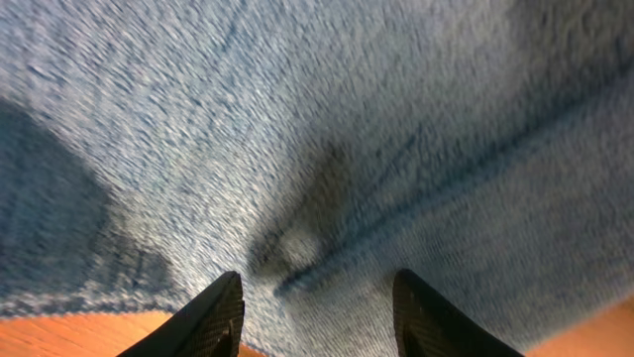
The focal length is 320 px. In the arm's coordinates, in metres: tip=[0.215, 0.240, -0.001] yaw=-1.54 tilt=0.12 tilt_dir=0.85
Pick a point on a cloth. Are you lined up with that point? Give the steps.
Cloth: pixel (311, 144)
Spot straight below the gripper: (316, 270)
Offset right in the image: about -0.002 m
Offset up in the image: about 0.043 m
Image right, in the arm's axes = (cos(yaw), sin(yaw)) = (cos(-1.54), sin(-1.54)) = (0.031, -1.000)
Image up, in the arm's axes = (-sin(yaw), cos(yaw)) = (1.000, 0.031)
Move = offset right * image right + offset up * image up = -0.002 * (0.031, -1.000) + 0.043 * (1.000, 0.031) = (0.043, 0.003) m
Target = tip + move = (0.215, 0.240) + (0.043, 0.003) = (0.258, 0.243) m
Length of the move = sqrt(0.043^2 + 0.003^2) = 0.043 m
Lined up (within 0.02 m)? 0.043 >= 0.02, so no
